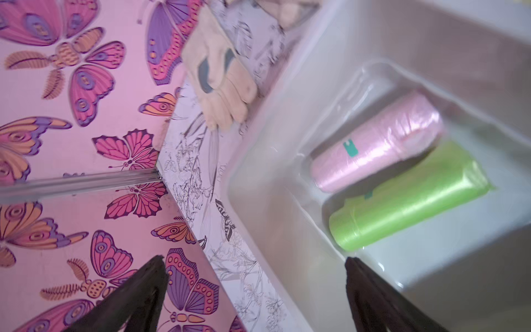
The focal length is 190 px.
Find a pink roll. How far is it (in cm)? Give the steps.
Pixel: (393, 137)
Opposite edges: (361, 125), (389, 165)
Apparent size = √((389 - 361)² + (165 - 125)²) = 49 px
True size ≈ 4.9 cm
Distance from the camera = focal length · true size / apparent size = 190 · 4.9 / 49 = 19.0 cm
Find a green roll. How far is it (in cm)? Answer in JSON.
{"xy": [447, 180], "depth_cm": 16.7}
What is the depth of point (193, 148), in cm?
46.4
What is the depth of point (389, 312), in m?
0.069
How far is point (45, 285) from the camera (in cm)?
36.7
